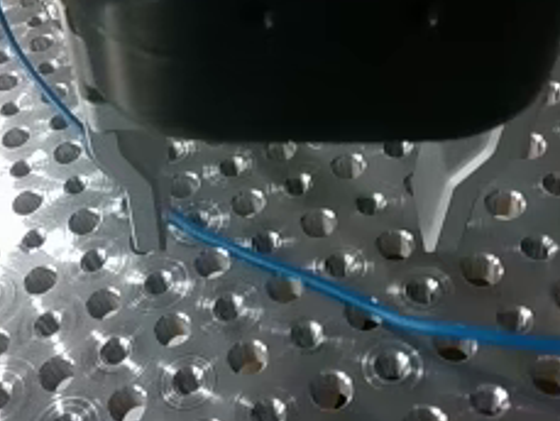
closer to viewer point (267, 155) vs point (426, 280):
point (426, 280)
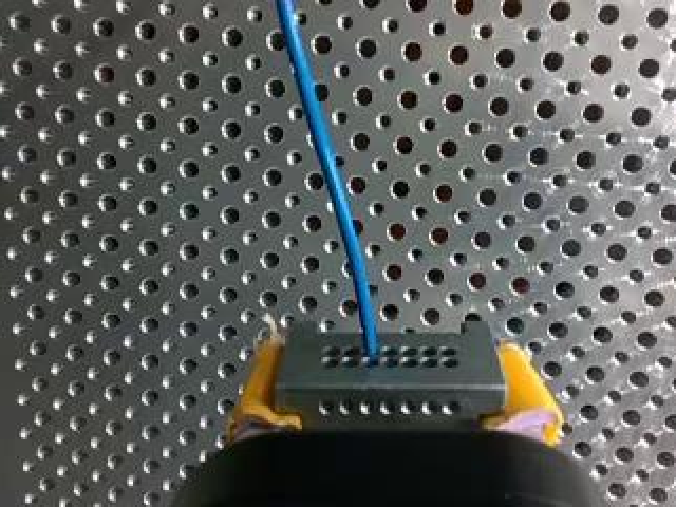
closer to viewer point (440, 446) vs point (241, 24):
point (440, 446)
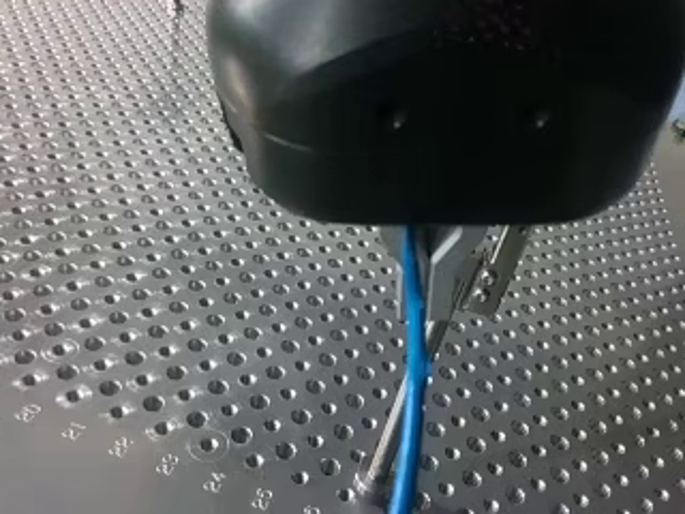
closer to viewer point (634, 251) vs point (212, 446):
point (212, 446)
